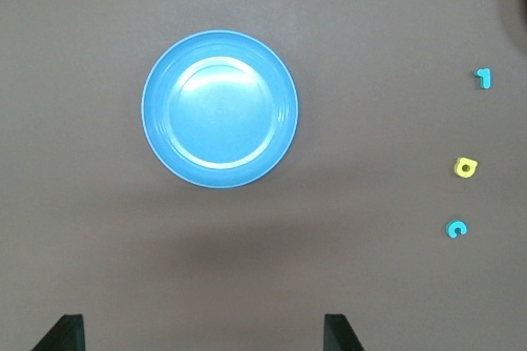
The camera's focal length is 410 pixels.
Operator: Does the blue plate located at (x=219, y=99) lie closer than 700 millimetres to the tips of the claw?
Robot: yes
